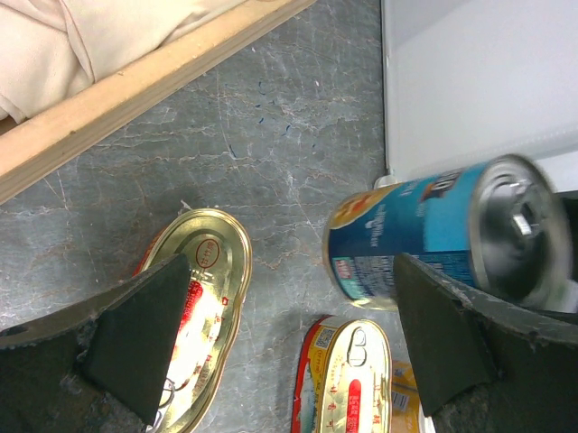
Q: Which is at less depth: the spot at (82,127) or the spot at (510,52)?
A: The spot at (82,127).
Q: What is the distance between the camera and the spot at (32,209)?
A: 217 mm.
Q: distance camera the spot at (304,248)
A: 323 mm.
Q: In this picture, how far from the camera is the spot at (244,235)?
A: 245 mm.
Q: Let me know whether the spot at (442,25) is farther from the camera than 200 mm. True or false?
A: True.
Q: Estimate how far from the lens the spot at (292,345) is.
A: 302 mm.
